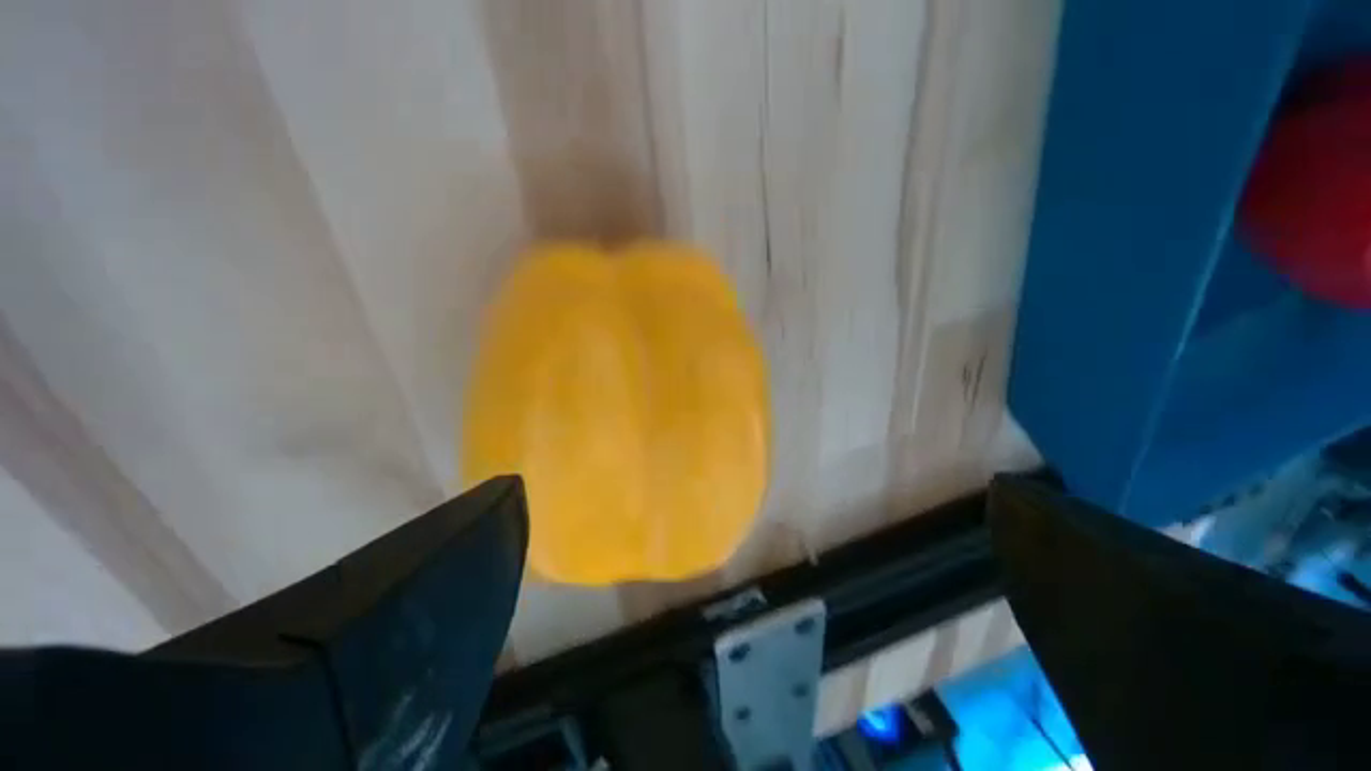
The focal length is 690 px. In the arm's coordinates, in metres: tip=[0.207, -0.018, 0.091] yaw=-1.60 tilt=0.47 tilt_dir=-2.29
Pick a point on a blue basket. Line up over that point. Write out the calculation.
Blue basket: pixel (1144, 279)
Where the gripper would land: (649, 332)
Error right in the picture ~ 0.143 m
Error up in the picture ~ -0.011 m (measured parallel to the ground, though from here the point appears above the landing spot)
Picture right, in the arm's axes = (cos(yaw), sin(yaw)) = (cos(-1.60), sin(-1.60)) = (-0.029, -1.000)
Picture up, in the arm's axes = (-sin(yaw), cos(yaw)) = (1.000, -0.029)
Move = error right * picture right + error up * picture up = 0.143 * (-0.029, -1.000) + (-0.011) * (1.000, -0.029) = (-0.015, -0.143) m
New position = tip + move = (0.207, -0.018) + (-0.015, -0.143) = (0.192, -0.161) m
Distance to move = sqrt((-0.015)**2 + (-0.143)**2) = 0.144 m
Lined up before moving (within 0.02 m)? 0.144 >= 0.02, so no
